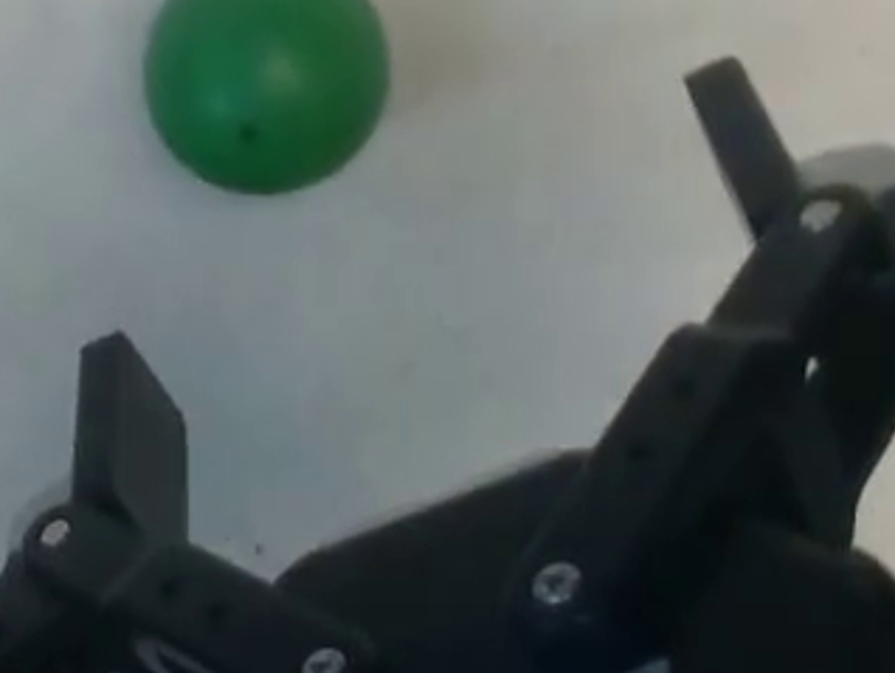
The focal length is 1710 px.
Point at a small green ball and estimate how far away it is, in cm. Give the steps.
Position in the image: (265, 68)
Edges: (144, 68), (386, 68)
Apparent span = 386 - 144 = 242 px
True span: about 4.2 cm
Distance = focal length * true span / apparent span = 1710 * 4.2 / 242 = 29.7 cm
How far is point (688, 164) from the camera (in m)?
0.333
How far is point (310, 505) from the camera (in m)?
0.390
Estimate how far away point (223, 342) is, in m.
0.365
